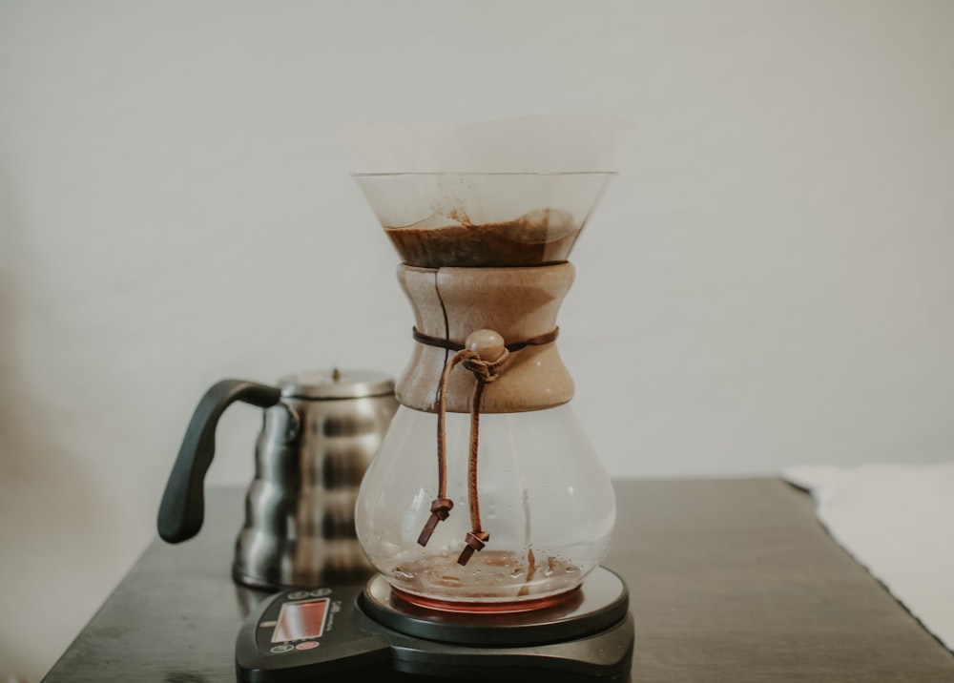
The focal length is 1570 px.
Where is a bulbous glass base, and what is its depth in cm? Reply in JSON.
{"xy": [513, 508], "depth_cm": 77.9}
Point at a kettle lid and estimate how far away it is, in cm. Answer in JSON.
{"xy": [335, 384], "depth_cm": 96.4}
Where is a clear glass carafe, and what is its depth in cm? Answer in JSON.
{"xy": [486, 398], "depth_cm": 77.4}
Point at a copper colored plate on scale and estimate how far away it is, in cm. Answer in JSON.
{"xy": [505, 626], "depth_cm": 76.0}
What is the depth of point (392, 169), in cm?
79.8
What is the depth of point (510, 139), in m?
0.78
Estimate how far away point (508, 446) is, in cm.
78.5
